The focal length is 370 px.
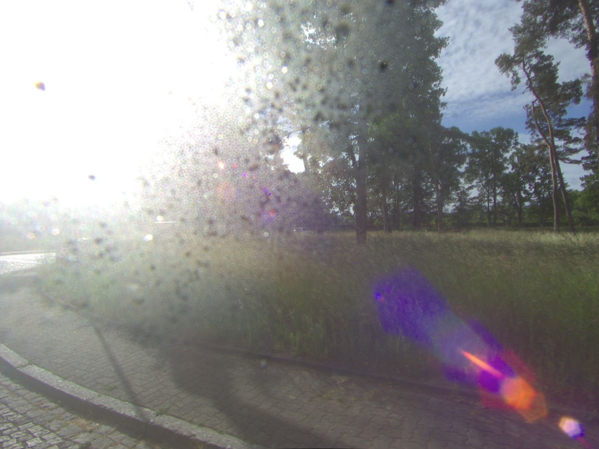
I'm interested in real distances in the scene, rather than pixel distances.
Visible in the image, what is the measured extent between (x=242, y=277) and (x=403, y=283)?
230 cm

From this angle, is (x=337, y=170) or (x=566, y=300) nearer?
(x=566, y=300)

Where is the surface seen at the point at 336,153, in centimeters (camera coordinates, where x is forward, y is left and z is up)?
(1906, -196, 352)

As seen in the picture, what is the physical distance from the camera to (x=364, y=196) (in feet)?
63.7

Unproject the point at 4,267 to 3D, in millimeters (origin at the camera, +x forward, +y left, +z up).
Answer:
(15771, 12147, -1715)

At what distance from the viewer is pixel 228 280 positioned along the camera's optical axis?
17.9 ft

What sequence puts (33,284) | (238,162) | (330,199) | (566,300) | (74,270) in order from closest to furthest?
(566,300), (74,270), (33,284), (330,199), (238,162)

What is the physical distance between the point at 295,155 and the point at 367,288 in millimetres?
21056

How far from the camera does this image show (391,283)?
4.08 meters

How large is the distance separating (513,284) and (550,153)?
46.9 m

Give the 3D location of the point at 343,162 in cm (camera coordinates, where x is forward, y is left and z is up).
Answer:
(1883, -227, 303)

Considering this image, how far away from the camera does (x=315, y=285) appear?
4.79 meters

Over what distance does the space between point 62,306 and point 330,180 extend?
1456cm

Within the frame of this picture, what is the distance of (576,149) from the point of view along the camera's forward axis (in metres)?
44.3

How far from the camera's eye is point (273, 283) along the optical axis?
490cm

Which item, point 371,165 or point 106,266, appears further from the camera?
point 371,165

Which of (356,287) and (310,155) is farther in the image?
(310,155)

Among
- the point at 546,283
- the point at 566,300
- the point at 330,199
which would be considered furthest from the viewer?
the point at 330,199

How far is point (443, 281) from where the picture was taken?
4.03 metres

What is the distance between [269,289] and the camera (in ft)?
16.8

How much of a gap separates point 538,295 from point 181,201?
55.9 m

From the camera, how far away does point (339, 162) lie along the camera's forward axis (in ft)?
67.9

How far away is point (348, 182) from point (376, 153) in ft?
7.97
